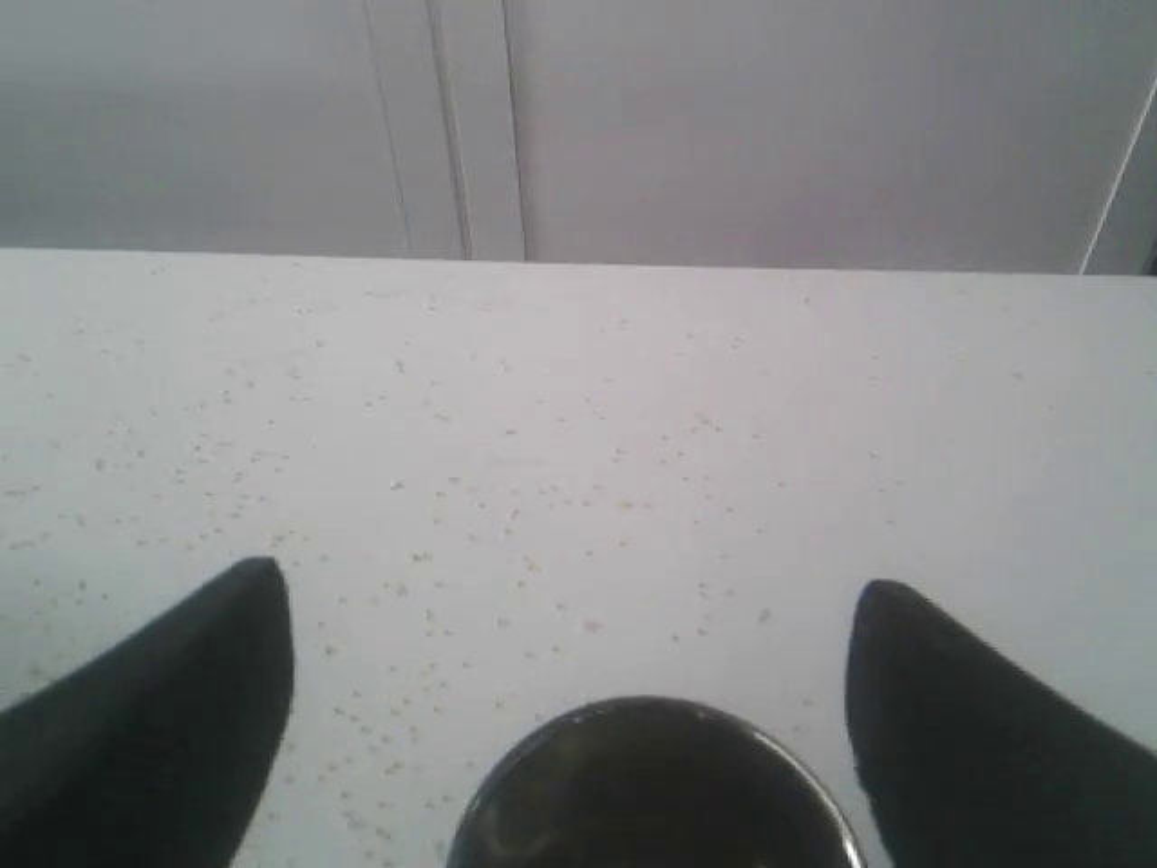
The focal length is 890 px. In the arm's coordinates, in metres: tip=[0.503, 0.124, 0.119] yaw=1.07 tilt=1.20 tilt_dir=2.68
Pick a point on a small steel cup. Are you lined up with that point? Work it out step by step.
Small steel cup: at (651, 787)
Spot straight below the gripper: below the picture
Gap right in the picture ≈ 0.009 m
Gap up in the picture ≈ 0.012 m
Picture right, in the arm's axes = (cos(yaw), sin(yaw)) = (cos(1.07), sin(1.07)) = (0.480, 0.877)
Picture up, in the arm's axes = (-sin(yaw), cos(yaw)) = (-0.877, 0.480)
Move = gap right × picture right + gap up × picture up = 0.009 × (0.480, 0.877) + 0.012 × (-0.877, 0.480) = (-0.006, 0.014) m
Goal = tip + move = (0.503, 0.124) + (-0.006, 0.014) = (0.497, 0.138) m
Length of the move = √((-0.006)² + 0.014²) = 0.015 m
Lined up (within 0.02 m)? 0.015 < 0.02, so yes
